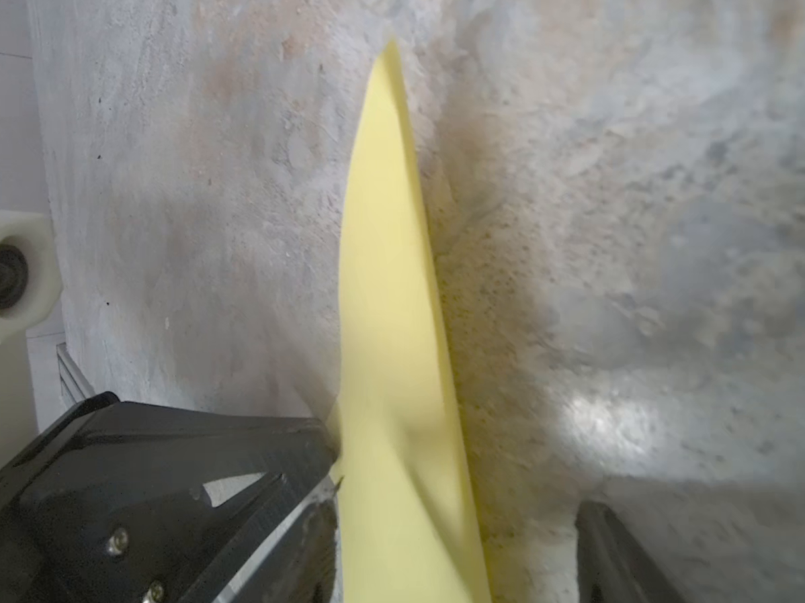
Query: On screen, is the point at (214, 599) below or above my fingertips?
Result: below
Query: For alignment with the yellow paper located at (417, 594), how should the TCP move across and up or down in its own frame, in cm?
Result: left 1.1 cm, then down 5.2 cm
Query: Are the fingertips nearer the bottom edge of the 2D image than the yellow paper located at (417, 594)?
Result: no
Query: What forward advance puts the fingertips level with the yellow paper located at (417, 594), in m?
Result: about 0.016 m
